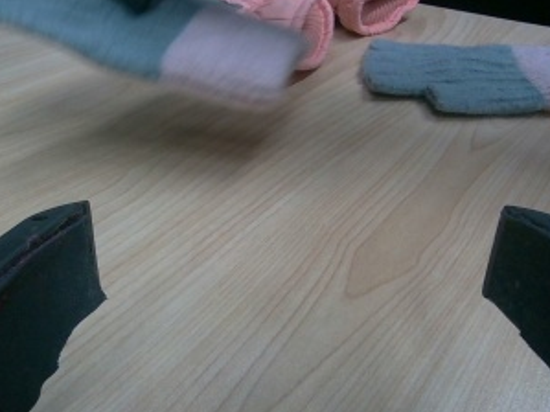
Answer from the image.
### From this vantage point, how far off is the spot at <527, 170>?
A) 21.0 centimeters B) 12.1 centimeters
A

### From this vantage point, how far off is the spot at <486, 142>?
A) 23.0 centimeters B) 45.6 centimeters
A

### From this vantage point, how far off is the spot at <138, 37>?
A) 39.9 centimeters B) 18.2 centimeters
B

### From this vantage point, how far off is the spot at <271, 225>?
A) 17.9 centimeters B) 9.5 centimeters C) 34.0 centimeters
A

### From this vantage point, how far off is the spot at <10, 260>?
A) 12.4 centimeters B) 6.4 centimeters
B

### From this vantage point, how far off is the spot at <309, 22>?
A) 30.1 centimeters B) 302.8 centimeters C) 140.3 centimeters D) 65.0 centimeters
A

